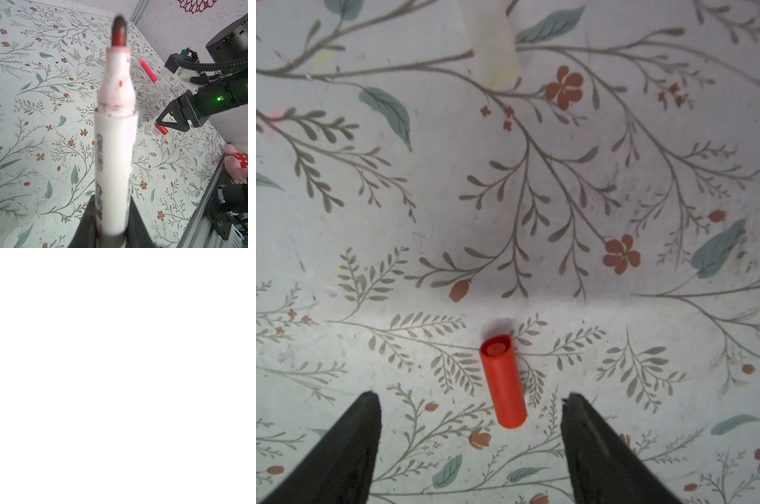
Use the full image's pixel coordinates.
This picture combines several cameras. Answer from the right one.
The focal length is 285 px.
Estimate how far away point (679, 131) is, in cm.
12.7
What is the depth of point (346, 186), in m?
0.121
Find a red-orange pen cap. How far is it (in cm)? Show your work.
Location: (502, 383)
Edges: (487, 385), (520, 378)
Span in the image = sqrt((520 - 487)^2 + (385 - 378)^2) = 34 px
Physical span ≈ 1.6 cm
Depth = focal length * physical span / span in the image = 285 * 1.6 / 34 = 13.4 cm
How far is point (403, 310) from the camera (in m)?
0.135
